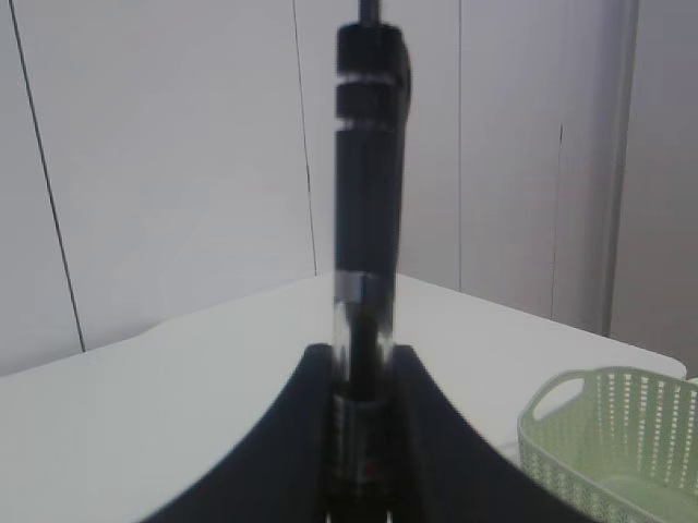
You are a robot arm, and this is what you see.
[request] Looking at this photo, what's the depth of the dark pen in cm? Answer NOT_FOUND if you can't see it.
[reply] 8.6cm.
[request] Of pixel x=240, y=149 and pixel x=549, y=191, is the latter farther from the camera? (yes/no)
[reply] Yes.
[request] Depth to pixel x=570, y=321, please. Use cm.
[reply] 158.6cm.
